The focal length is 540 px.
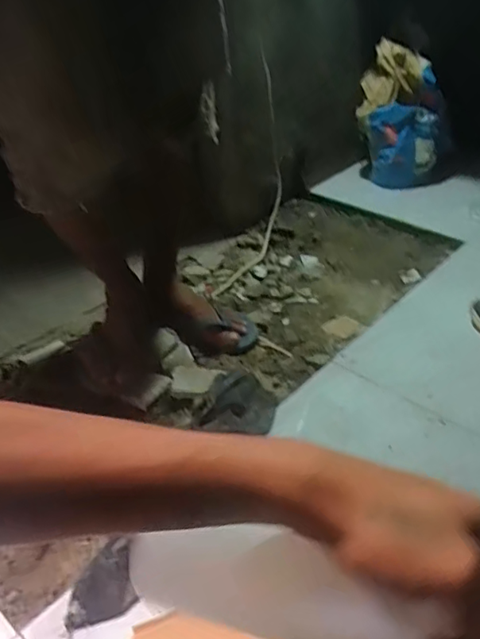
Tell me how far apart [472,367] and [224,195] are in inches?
35.86

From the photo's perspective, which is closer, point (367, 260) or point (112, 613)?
point (112, 613)

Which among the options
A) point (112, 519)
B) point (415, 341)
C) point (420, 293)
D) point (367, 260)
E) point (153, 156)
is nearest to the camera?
point (112, 519)

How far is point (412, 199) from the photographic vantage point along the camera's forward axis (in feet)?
5.239

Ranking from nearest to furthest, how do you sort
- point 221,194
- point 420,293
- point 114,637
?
point 114,637 < point 420,293 < point 221,194

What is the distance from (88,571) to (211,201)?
3.674 feet

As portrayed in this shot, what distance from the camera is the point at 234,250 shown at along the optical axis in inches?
56.05

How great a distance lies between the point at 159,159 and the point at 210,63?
0.597ft

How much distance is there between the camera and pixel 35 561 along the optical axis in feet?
2.245

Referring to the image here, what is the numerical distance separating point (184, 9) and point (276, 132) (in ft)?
2.670

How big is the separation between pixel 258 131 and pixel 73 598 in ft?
3.962

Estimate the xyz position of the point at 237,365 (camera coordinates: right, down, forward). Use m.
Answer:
(-0.005, 0.086, 1.015)

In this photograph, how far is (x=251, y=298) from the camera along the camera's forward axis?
1.236m

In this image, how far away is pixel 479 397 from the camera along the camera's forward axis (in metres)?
0.890

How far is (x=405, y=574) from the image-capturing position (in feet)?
0.745

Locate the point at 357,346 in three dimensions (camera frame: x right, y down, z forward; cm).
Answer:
(21.7, 5.0, 100.2)

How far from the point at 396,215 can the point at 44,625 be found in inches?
51.12

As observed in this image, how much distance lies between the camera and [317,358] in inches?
40.92

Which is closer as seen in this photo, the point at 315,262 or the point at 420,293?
the point at 420,293

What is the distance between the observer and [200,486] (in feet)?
0.792

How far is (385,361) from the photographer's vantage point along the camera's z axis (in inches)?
37.65

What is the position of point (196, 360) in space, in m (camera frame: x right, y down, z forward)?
(-0.084, 0.080, 1.059)

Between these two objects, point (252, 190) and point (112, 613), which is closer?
point (112, 613)
